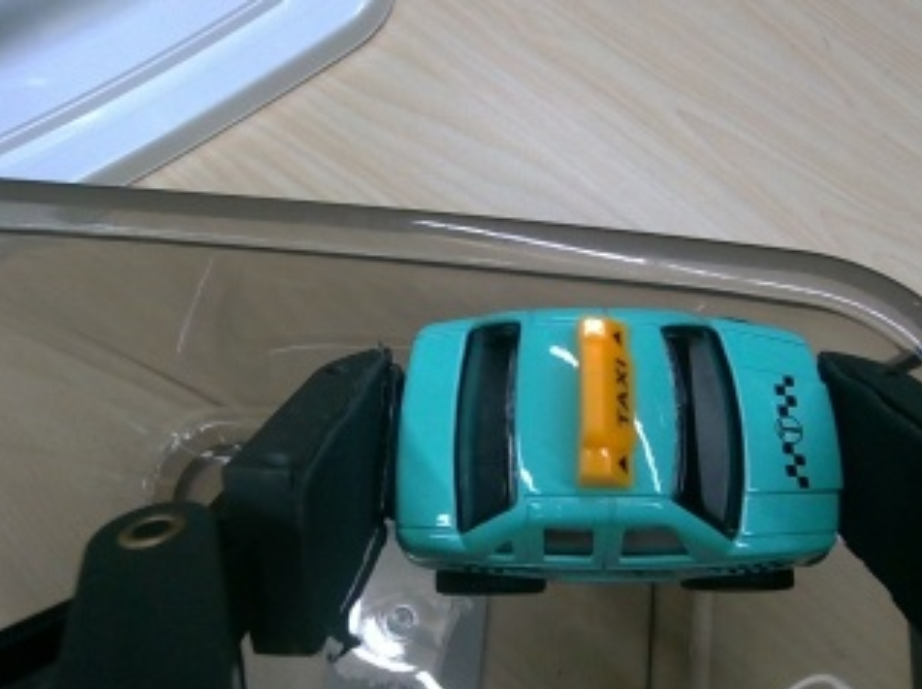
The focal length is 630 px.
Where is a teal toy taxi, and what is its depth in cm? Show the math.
Location: (615, 454)
Edge pixels: (399, 450), (836, 450)
Apparent size = 836 - 399 = 437 px
True size ~ 5.8 cm
Distance = focal length * true size / apparent size = 630 * 5.8 / 437 = 8.4 cm
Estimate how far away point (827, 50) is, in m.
0.277
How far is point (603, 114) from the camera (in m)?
0.266
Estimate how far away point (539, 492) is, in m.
0.077
